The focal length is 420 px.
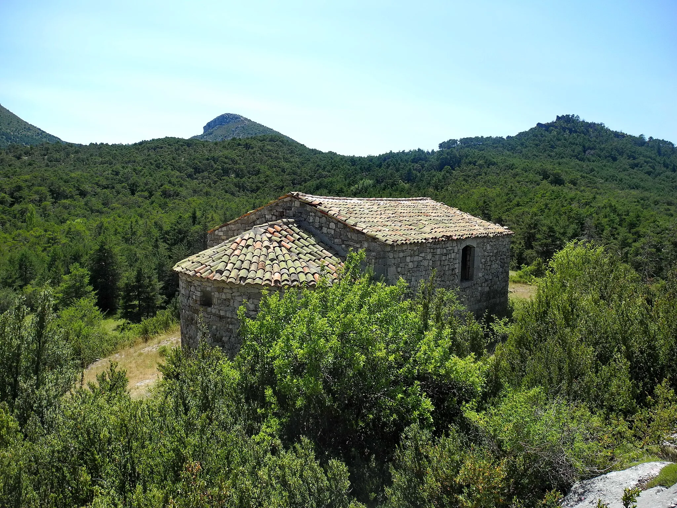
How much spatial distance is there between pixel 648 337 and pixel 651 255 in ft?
85.6

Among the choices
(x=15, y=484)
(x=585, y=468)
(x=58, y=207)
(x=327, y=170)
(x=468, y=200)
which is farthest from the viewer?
(x=327, y=170)

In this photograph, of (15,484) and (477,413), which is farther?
(477,413)

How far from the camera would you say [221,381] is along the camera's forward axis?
5.55 meters

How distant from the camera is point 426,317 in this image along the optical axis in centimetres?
669

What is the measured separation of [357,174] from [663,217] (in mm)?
30985

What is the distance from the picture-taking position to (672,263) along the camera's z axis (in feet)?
77.7

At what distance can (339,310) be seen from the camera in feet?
18.2

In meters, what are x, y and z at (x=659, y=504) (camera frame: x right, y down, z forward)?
(2.51, 1.95, 3.29)

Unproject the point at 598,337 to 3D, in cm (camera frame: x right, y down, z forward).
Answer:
(423, 136, 687)

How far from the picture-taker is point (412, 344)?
5797 mm

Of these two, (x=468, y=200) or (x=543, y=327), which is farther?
(x=468, y=200)

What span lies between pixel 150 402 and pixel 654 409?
6347 millimetres

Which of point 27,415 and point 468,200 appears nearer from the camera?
point 27,415

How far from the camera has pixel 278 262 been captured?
8828 millimetres

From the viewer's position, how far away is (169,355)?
9898 millimetres

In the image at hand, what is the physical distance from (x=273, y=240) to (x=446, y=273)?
480cm

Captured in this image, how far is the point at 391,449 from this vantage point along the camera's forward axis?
17.4 ft

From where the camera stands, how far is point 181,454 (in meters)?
4.04

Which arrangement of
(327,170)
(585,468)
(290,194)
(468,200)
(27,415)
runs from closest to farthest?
1. (585,468)
2. (27,415)
3. (290,194)
4. (468,200)
5. (327,170)

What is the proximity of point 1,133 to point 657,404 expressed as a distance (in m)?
103

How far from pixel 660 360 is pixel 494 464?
3.55 m

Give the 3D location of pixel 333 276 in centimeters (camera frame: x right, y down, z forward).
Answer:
(-11, 45, 827)
